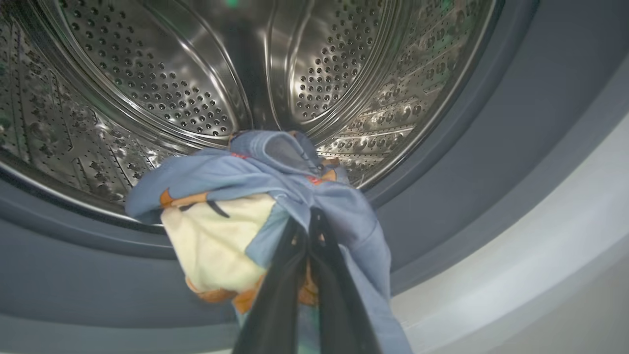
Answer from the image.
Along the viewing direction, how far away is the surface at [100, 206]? Looks like 7in.
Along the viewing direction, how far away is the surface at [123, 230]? Looks like 6in.
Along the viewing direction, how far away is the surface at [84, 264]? Looks like 5in.
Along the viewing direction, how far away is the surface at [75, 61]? Looks like 13in.
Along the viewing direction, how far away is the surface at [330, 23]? Looks like 15in.
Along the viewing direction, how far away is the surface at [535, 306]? Looks like 6in.
